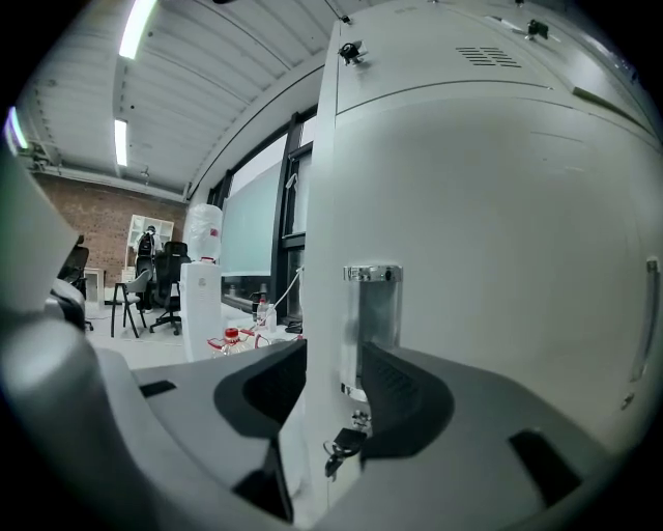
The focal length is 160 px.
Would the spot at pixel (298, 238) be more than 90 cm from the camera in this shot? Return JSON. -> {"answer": true}
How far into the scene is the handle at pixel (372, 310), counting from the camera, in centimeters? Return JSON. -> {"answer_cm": 10.1}
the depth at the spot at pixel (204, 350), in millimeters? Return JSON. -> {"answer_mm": 925}
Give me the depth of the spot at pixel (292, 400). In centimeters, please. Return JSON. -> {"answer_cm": 7.3}
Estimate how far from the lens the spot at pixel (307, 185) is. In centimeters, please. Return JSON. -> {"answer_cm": 121.3}
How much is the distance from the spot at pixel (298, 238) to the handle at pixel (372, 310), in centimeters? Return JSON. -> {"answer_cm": 110.7}
